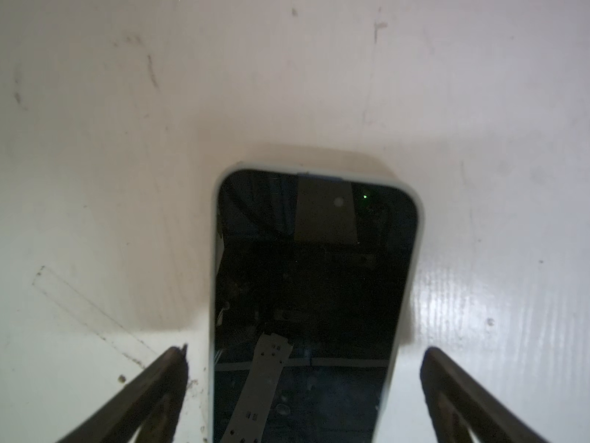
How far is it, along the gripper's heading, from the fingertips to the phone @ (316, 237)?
17 mm

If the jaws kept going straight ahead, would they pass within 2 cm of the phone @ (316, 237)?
no

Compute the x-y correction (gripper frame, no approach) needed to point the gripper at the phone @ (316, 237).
4 mm to the right, 41 mm up

